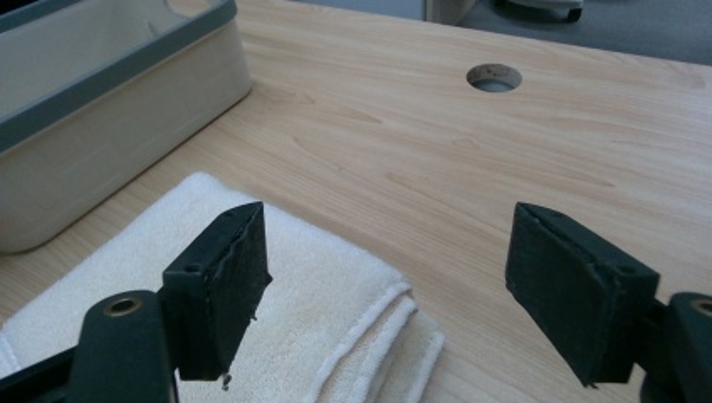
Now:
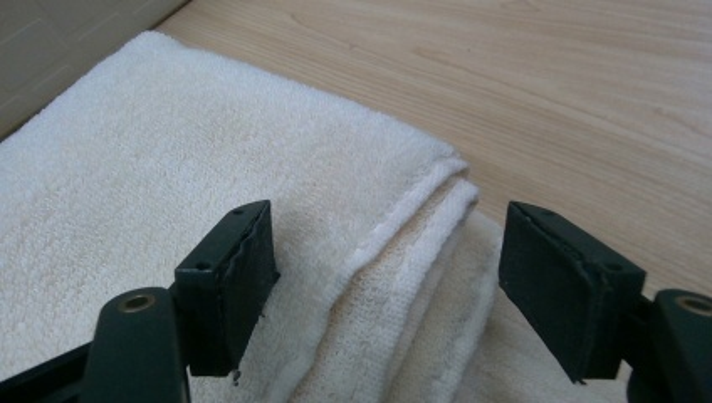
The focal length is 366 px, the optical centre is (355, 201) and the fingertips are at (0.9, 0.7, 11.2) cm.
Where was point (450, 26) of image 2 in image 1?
[414, 156]
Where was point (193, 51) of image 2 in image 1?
[232, 193]
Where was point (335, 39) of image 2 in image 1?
[327, 162]
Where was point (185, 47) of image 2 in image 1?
[226, 189]
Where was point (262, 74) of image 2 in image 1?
[281, 214]
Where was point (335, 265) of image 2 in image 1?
[325, 354]
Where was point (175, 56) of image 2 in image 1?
[220, 198]
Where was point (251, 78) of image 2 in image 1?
[273, 217]
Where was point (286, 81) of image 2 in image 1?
[296, 220]
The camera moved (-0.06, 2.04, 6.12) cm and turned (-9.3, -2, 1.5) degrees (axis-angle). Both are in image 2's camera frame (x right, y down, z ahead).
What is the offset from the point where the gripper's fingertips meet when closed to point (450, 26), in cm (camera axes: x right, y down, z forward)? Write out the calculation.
In image 1: (414, 156)
Lens distortion: small
With the camera's turn undone = (414, 156) rotated by (9.3, 2, -1.5) degrees = (427, 92)
Parallax in y = 92 − 26 = 66 px
Pixels from centre = 92 − 201 = -109 px
Depth = (focal length × move down − pixels from centre × move ahead) ÷ parallax = (366 × 2.04 − (-109) × 6.12) ÷ 66 = (746.64 − (-667.08)) ÷ 66 = 1413.72 ÷ 66 = 21.4 cm
Right of the camera = (x − centre x) × depth ÷ focal length = (450 − 355) × 21.4 ÷ 366 = 5.6 cm
Down from the camera = (y − centre y) × depth ÷ focal length = (26 − 201) × 21.4 ÷ 366 = -10.2 cm
Offset = (right, down, depth) − fingertips = (5.6, -10.2, 21.4) − (0.9, 0.7, 11.2) = (4.7, -10.9, 10.2) cm
Would the fingertips close on that exact spot? no
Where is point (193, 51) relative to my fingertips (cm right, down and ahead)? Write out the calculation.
In image 1: (232, 193)
Lens distortion: small
With the camera's turn undone = (232, 193) rotated by (9.3, 2, -1.5) degrees = (243, 136)
Parallax in y = 136 − 51 = 85 px
Pixels from centre = 136 − 201 = -65 px
Depth = (focal length × move down − pixels from centre × move ahead) ÷ parallax = (366 × 2.04 − (-65) × 6.12) ÷ 85 = (746.64 − (-397.8)) ÷ 85 = 1144.44 ÷ 85 = 13.5 cm
Right of the camera = (x − centre x) × depth ÷ focal length = (193 − 355) × 13.5 ÷ 366 = -6.0 cm
Down from the camera = (y − centre y) × depth ÷ focal length = (51 − 201) × 13.5 ÷ 366 = -5.5 cm
Offset = (right, down, depth) − fingertips = (-6.0, -5.5, 13.5) − (0.9, 0.7, 11.2) = (-6.9, -6.2, 2.3) cm
Would the fingertips close on that exact spot? no
